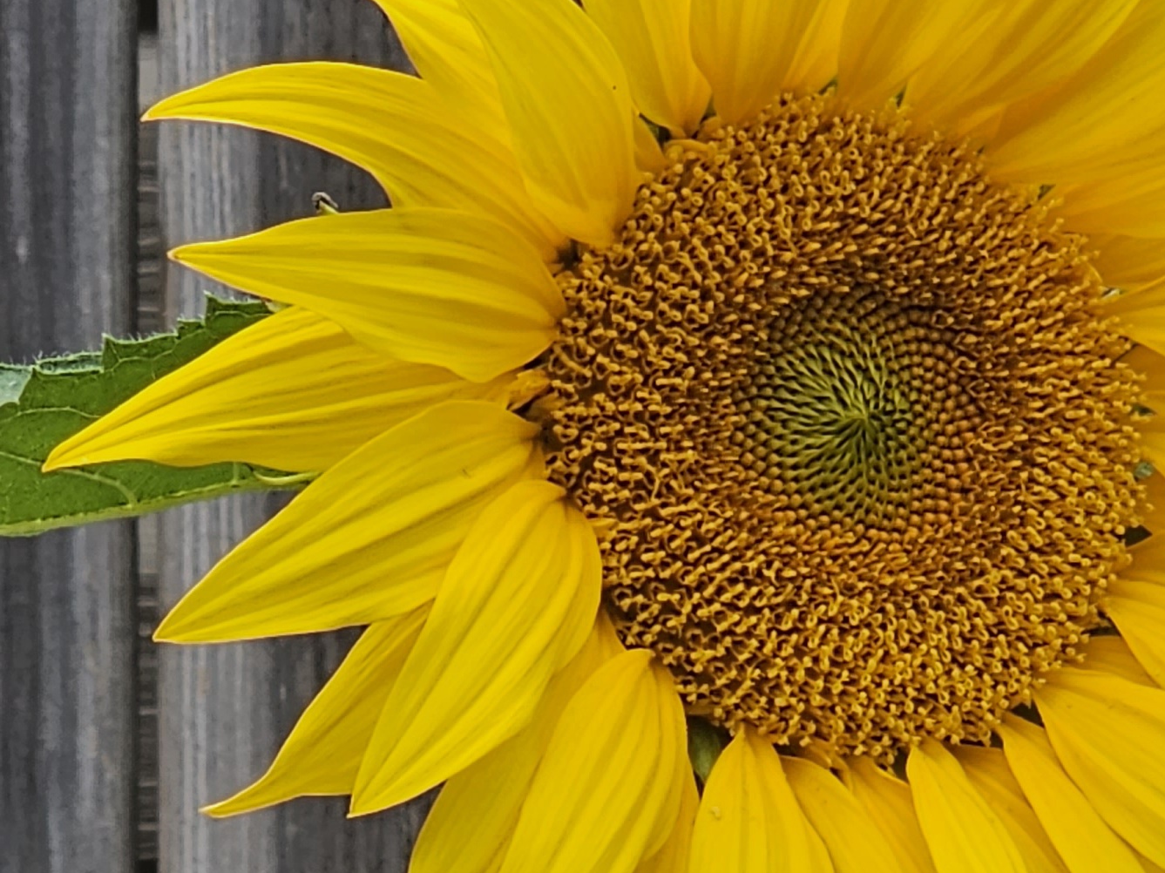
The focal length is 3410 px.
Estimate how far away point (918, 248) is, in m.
0.592
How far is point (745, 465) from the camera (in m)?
0.580
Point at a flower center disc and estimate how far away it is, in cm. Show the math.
Pixel: (849, 432)
Opposite edges: (737, 125), (953, 739)
Size in pixels = √((953 − 737)² + (739 − 125)²) = 651 px
True size ≈ 11.3 cm
Depth = focal length × true size / size in pixels = 3410 × 11.3 / 651 = 59.2 cm
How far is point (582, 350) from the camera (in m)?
0.559
